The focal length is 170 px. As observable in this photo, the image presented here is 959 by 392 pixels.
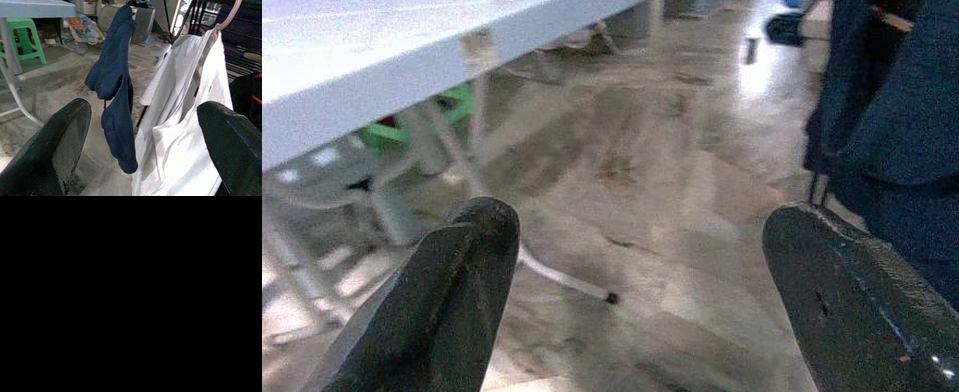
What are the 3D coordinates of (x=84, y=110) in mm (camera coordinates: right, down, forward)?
(-26, 8, 89)

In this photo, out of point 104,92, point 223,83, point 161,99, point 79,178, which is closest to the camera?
point 223,83

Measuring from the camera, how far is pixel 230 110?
8.3 cm

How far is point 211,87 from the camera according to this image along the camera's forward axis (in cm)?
30.3

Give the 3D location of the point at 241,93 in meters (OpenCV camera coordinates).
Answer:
(0.281, -0.007, 0.423)

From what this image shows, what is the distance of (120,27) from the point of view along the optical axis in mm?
364

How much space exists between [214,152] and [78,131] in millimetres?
70

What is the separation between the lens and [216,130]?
8.2cm

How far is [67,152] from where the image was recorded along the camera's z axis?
6.8cm

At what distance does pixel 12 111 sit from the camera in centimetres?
97.0

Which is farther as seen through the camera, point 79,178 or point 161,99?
point 79,178

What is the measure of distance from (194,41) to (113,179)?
739mm

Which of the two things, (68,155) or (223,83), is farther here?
(223,83)

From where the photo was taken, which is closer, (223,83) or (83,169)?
(223,83)

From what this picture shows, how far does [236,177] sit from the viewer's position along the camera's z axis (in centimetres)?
6.8

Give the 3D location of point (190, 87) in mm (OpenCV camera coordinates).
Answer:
(136, -20, 384)

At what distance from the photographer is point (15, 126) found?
3.101ft

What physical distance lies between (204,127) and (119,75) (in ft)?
0.85

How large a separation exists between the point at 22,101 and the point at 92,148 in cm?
63.0

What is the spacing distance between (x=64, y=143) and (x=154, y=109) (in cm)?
45.2

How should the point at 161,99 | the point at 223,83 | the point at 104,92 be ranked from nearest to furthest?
the point at 223,83, the point at 104,92, the point at 161,99

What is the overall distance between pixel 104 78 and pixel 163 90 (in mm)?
195

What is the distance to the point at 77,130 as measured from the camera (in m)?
0.08
